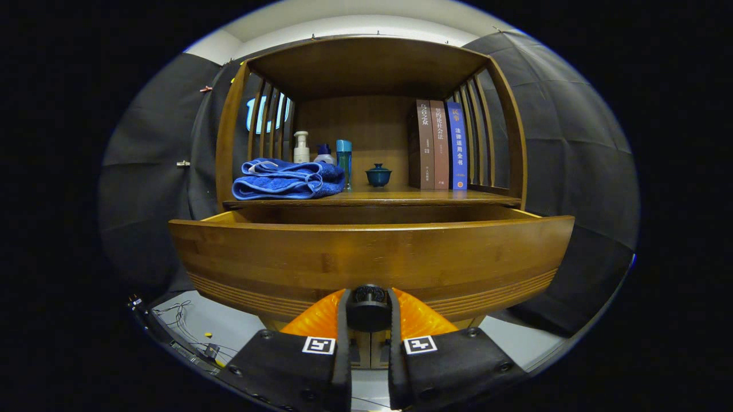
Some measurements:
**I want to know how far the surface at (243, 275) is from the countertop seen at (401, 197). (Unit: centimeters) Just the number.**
23.7

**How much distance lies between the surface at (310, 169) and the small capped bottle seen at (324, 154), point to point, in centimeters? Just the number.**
20.8

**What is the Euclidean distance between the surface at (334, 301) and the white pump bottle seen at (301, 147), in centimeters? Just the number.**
46.0

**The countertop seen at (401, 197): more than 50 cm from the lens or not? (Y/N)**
N

